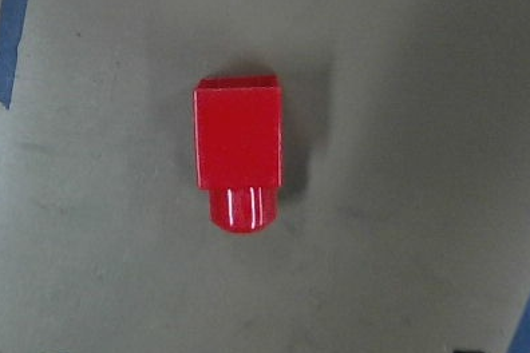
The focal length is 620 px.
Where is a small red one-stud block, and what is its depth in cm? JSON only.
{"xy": [240, 153], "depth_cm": 21.9}
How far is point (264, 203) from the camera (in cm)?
22.9
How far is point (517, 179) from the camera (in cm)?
24.6
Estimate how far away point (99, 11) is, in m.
0.243
